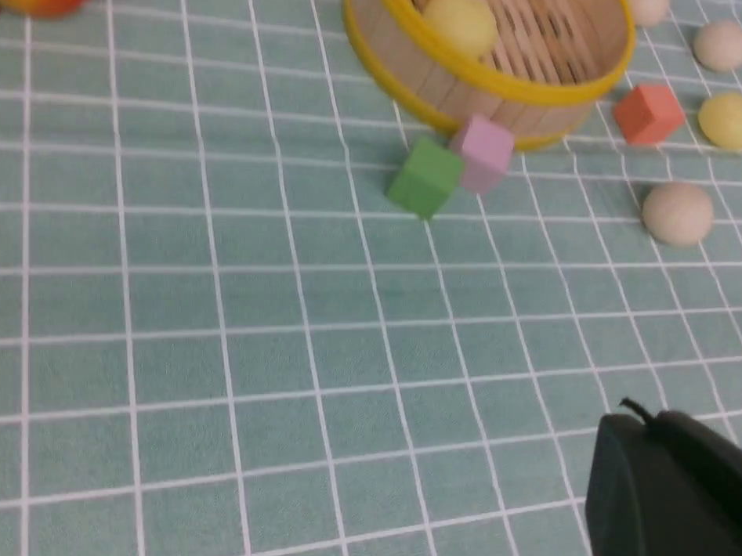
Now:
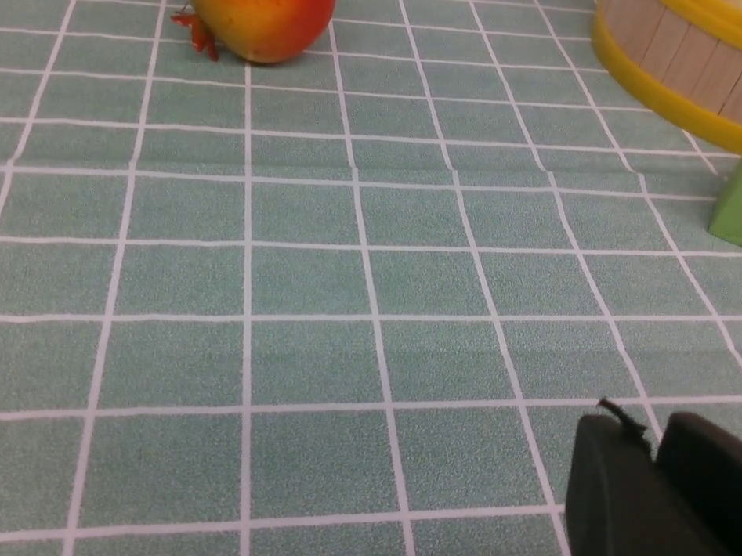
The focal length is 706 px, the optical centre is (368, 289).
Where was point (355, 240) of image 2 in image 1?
[114, 202]
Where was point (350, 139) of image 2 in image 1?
[117, 104]
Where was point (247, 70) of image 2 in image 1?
[27, 24]
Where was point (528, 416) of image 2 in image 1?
[226, 340]
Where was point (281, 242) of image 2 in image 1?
[54, 205]
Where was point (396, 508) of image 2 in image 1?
[127, 405]
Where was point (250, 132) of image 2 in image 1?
[29, 96]
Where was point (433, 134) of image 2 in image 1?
[189, 99]
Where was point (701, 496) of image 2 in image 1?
on the gripper
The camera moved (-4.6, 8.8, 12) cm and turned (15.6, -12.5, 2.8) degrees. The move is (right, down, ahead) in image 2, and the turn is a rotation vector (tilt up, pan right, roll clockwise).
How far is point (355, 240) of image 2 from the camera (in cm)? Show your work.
Same point in image 1: (114, 202)
Lens distortion: small
Without the rotation = (114, 202) rotated by (-15.6, 12.5, -2.8) degrees = (278, 404)
Shift in y = 404 - 240 = 164 px
Pixels from centre = 404 - 289 = 115 px
Depth = (focal length * move down - pixels from centre * move ahead) / shift = (706 * 8.8 - 115 * 12) / 164 = (6212.8 - 1380) / 164 = 4832.8 / 164 = 29.5 cm
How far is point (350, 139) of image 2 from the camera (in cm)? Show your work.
Same point in image 1: (117, 104)
Lens distortion: small
Without the rotation = (117, 104) rotated by (-15.6, 12.5, -2.8) degrees = (283, 313)
Shift in y = 313 - 139 = 174 px
Pixels from centre = 313 - 289 = 24 px
Depth = (focal length * move down - pixels from centre * move ahead) / shift = (706 * 8.8 - 24 * 12) / 174 = (6212.8 - 288) / 174 = 5924.8 / 174 = 34.1 cm
